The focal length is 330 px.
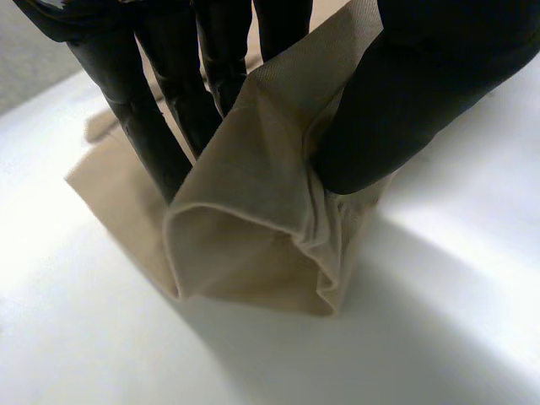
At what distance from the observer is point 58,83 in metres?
0.609

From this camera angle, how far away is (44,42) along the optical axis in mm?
588

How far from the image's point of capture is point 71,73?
625 millimetres

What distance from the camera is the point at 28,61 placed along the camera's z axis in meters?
0.586

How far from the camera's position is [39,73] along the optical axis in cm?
60.3

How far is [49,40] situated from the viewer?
59.1cm
